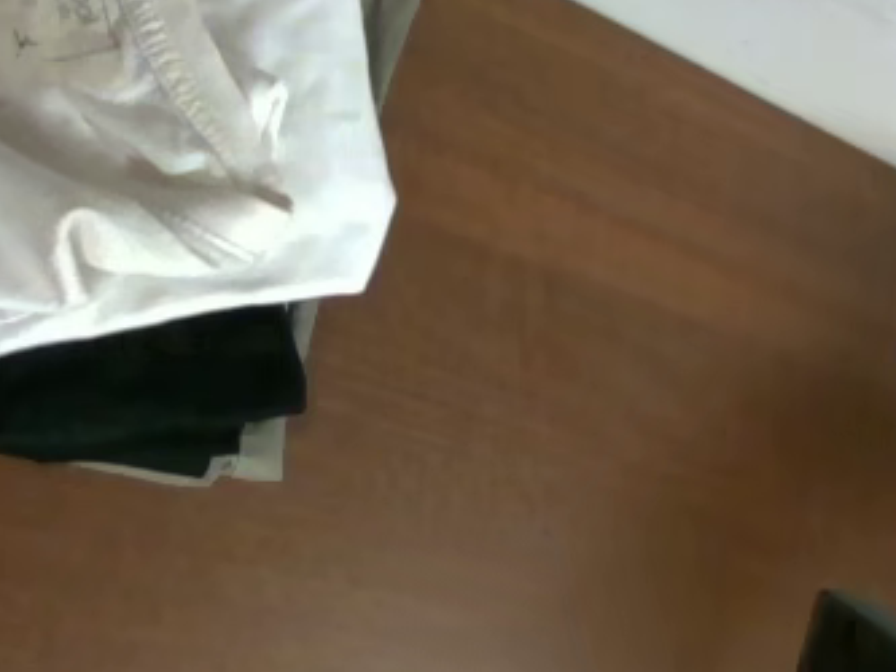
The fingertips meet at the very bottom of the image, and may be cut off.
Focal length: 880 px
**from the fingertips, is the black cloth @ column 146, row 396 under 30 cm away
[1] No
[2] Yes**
2

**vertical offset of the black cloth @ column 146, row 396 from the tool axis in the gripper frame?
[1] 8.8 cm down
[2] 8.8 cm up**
1

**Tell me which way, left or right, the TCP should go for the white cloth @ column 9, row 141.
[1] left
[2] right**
1

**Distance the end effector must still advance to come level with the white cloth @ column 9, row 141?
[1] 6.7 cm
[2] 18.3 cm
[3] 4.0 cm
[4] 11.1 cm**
2

